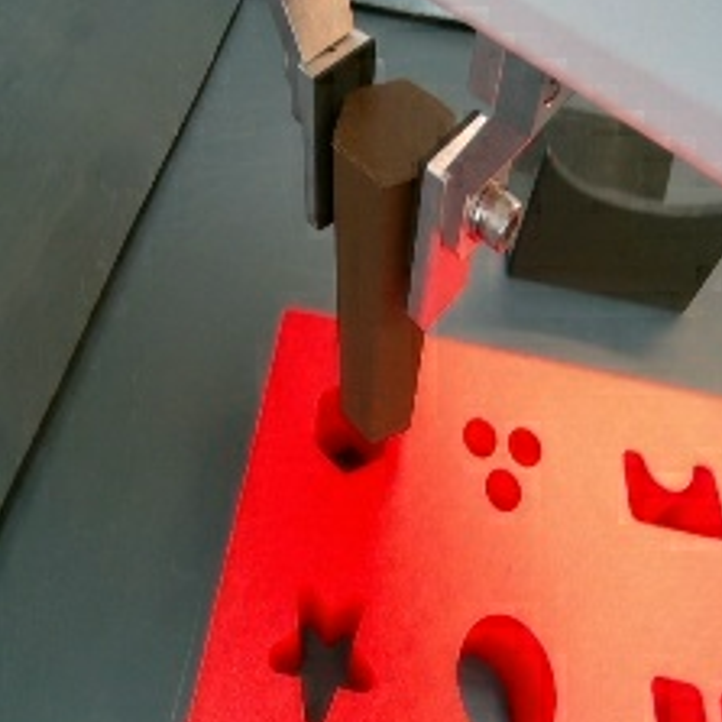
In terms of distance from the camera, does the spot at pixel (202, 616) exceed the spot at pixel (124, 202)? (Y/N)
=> N
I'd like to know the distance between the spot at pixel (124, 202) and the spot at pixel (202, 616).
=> 20.8 centimeters
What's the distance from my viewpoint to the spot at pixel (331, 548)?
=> 20.1 centimeters
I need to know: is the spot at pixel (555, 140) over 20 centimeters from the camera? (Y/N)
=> Y
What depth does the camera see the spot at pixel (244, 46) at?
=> 44.1 centimeters
